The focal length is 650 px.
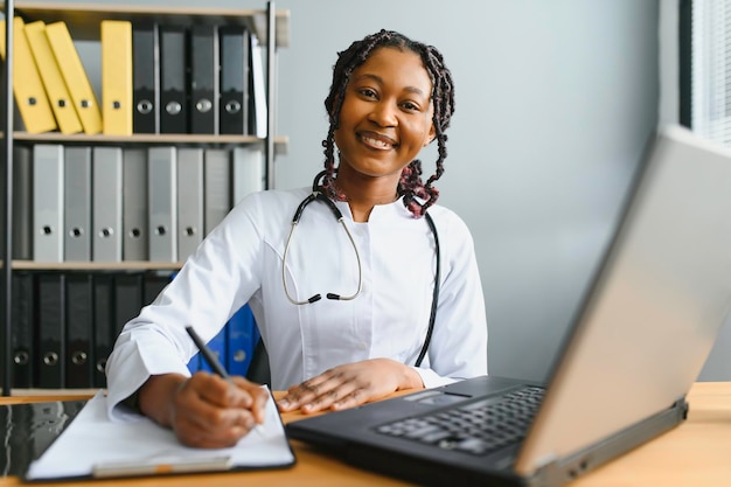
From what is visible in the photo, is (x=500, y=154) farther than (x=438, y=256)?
Yes

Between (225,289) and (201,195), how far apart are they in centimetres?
86

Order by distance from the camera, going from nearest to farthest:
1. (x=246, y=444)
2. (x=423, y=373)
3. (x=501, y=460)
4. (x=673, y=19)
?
(x=501, y=460)
(x=246, y=444)
(x=423, y=373)
(x=673, y=19)

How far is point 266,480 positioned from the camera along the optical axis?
1.76 feet

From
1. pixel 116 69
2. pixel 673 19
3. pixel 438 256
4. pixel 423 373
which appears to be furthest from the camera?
pixel 673 19

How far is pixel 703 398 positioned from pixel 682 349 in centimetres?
35

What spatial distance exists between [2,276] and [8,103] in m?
0.51

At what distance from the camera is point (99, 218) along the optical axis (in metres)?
1.98

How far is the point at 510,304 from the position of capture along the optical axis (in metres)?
2.56

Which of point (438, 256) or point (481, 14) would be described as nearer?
point (438, 256)

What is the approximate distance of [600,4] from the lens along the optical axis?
2.56 m

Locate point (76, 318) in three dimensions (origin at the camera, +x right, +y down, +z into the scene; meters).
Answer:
(-0.87, 0.22, 1.96)

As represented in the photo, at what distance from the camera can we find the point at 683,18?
252cm

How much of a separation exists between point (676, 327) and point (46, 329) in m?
1.85

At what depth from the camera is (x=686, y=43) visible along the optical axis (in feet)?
8.23

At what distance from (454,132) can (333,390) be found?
6.09 ft

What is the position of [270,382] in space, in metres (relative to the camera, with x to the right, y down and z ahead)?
(-0.21, 0.30, 1.43)

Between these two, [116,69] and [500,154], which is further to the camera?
[500,154]

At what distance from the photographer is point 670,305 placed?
543 mm

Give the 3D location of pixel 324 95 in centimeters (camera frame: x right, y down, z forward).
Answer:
(-16, -56, 247)

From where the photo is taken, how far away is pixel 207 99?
200cm

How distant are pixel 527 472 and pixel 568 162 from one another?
7.50ft

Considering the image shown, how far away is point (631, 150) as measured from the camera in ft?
8.50
